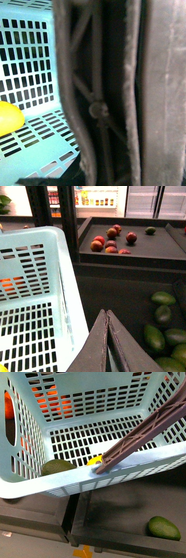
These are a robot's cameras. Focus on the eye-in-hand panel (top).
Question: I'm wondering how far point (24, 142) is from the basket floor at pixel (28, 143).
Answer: 0.3 in.

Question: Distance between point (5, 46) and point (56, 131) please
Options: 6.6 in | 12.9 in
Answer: 6.6 in

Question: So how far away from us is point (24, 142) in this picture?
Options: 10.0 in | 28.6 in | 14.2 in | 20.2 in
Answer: 10.0 in

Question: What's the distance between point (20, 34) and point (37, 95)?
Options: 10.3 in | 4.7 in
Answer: 4.7 in

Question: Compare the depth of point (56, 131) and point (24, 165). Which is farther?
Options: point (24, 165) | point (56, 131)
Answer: point (56, 131)

